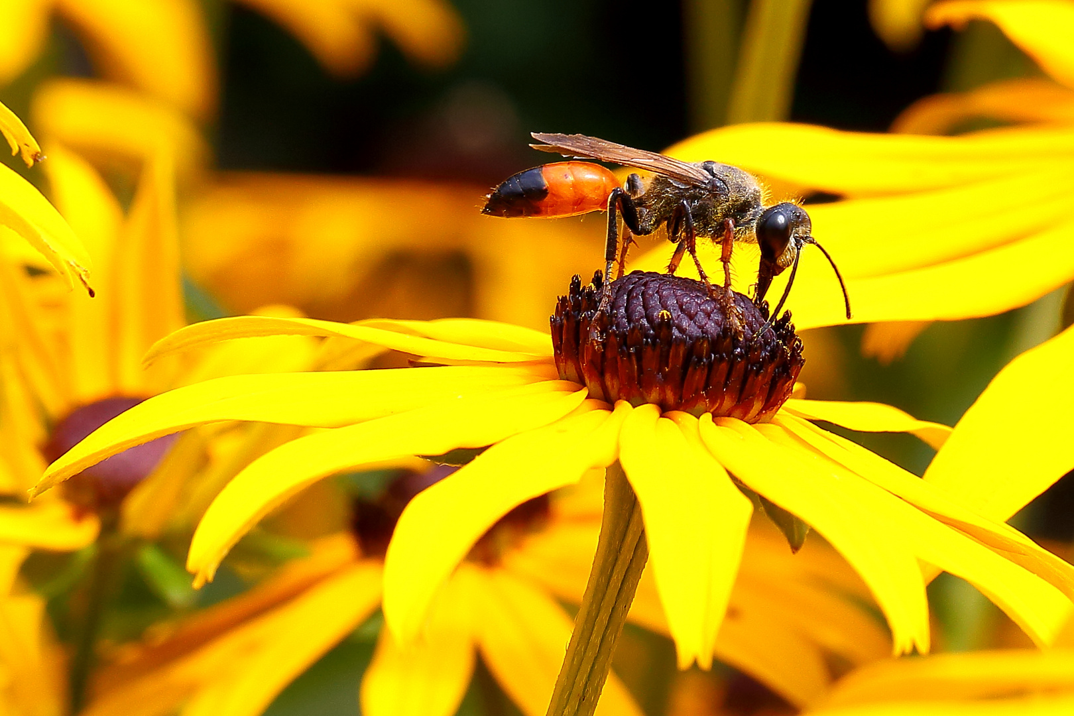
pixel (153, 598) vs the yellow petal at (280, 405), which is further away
pixel (153, 598)
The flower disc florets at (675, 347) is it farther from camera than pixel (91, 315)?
no
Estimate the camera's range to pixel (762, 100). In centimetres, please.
~16.6 cm
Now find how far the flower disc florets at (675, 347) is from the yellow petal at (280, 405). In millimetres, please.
~24 mm
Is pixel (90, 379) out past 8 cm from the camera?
yes
